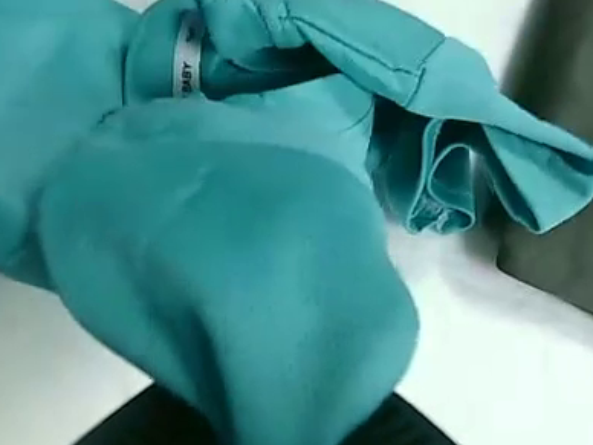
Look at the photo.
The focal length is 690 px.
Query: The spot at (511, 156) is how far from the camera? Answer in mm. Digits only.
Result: 223
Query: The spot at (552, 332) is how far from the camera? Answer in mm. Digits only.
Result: 271
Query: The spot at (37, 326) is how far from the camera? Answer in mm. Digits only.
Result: 242
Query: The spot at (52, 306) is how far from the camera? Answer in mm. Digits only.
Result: 244
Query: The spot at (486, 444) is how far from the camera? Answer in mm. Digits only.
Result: 255
